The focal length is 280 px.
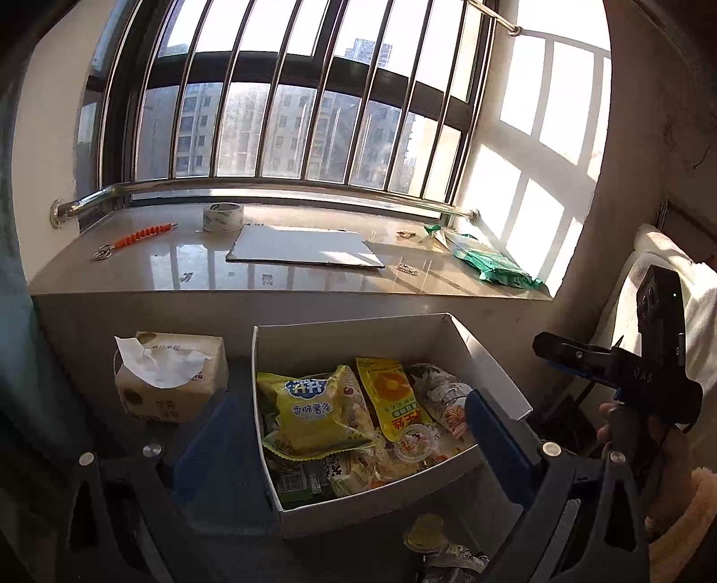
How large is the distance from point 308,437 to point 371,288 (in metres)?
0.26

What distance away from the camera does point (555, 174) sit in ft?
1.81

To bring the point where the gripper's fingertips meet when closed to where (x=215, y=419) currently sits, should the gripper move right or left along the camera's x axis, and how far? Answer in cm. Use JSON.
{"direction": "left", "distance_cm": 5.0}

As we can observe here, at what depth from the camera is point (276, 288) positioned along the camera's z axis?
1.230 ft

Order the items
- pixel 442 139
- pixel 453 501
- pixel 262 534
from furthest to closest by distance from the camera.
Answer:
1. pixel 442 139
2. pixel 453 501
3. pixel 262 534

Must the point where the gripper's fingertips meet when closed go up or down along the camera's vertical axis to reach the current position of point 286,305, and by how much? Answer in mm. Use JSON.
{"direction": "up", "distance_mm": 42}

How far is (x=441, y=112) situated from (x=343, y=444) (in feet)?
2.96

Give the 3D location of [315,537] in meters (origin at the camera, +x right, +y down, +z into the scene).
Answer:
(-0.038, 0.228, 0.206)

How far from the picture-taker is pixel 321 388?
0.815ft

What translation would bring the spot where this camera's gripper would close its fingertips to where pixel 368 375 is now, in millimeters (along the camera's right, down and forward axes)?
(20, 52, 233)

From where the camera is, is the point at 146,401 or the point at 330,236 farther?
the point at 330,236

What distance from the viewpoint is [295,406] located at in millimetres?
232

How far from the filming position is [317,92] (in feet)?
1.83

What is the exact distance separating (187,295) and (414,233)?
66.1 centimetres

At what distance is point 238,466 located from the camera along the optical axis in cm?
25.7

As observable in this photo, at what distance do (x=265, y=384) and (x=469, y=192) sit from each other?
97.8 cm

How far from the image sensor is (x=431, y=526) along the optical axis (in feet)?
0.69

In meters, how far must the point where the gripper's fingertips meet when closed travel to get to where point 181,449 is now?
0.08

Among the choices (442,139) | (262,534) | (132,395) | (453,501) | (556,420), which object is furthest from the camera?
(556,420)

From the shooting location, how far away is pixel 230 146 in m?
0.59

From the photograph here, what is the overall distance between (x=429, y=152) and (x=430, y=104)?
0.544 ft

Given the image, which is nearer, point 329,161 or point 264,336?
point 264,336

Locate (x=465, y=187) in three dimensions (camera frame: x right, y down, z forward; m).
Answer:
(0.431, -0.473, 0.918)

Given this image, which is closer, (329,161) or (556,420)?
(329,161)

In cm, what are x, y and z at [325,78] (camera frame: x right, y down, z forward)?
(-7.4, -61.7, 53.5)

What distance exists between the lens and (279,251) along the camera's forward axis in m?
0.48

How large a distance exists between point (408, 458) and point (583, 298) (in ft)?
2.69
